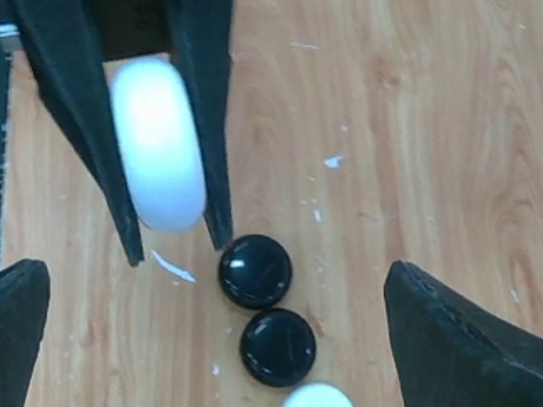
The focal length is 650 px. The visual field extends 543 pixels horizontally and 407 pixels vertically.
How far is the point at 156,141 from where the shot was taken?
163 mm

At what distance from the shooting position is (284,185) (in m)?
0.46

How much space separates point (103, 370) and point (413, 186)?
249 millimetres

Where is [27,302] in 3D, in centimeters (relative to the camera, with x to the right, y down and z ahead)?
(-5.2, 2.1, 13.6)

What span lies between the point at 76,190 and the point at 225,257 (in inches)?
4.31

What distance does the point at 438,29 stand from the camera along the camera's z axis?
521 mm

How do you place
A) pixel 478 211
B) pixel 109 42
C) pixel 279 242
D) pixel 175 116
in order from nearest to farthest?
pixel 175 116, pixel 109 42, pixel 279 242, pixel 478 211

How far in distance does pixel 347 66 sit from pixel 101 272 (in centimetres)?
23.7

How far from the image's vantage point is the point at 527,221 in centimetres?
48.8

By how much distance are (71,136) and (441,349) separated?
0.486 feet

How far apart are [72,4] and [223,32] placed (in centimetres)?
4.2

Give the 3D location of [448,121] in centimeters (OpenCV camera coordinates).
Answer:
(13.3, -6.2, 49.9)

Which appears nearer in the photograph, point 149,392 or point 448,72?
point 149,392

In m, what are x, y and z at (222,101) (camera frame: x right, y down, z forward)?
(-0.014, -0.030, 0.188)

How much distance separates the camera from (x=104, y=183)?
0.19m

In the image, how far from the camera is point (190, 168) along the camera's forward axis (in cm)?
16.7

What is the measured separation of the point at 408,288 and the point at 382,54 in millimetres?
396

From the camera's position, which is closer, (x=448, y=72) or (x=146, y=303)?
(x=146, y=303)

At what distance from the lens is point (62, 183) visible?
429mm

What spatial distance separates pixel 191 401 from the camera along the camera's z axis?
40.7 cm

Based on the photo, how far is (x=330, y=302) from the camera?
442 millimetres

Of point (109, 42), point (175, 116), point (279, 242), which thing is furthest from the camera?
point (279, 242)

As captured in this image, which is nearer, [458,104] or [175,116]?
[175,116]
